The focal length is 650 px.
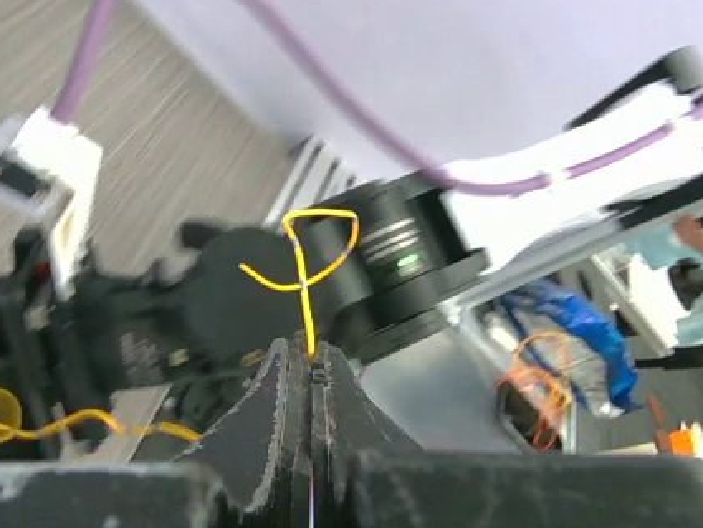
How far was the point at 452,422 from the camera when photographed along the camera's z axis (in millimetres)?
772

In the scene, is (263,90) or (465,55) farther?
(263,90)

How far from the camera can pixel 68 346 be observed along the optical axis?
281 mm

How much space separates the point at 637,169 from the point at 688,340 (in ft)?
4.146

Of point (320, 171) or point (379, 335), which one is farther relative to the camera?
point (320, 171)

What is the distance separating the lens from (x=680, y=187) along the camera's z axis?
42.3 centimetres

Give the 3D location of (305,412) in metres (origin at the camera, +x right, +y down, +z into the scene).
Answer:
(-0.007, 0.023, 0.098)

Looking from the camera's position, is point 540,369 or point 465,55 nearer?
point 465,55

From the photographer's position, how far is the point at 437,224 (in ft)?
1.083

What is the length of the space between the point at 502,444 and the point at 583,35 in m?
0.491

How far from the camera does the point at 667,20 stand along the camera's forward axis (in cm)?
60.5

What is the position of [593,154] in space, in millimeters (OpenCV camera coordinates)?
(133, -60, 364)

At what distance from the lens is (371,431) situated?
9.0 cm

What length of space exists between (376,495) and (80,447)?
1.037ft

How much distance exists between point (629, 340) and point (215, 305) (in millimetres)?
1351

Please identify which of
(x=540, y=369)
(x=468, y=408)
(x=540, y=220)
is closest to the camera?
(x=540, y=220)

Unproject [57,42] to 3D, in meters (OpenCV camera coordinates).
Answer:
(-0.265, -0.200, 0.572)

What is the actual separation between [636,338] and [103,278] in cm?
132.7

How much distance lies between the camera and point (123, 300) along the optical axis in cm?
29.6

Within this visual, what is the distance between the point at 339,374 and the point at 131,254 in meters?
0.465

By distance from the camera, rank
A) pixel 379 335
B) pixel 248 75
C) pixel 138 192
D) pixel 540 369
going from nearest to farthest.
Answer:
pixel 379 335 → pixel 138 192 → pixel 248 75 → pixel 540 369

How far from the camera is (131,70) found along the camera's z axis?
2.054ft

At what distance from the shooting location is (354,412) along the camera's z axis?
3.81 inches
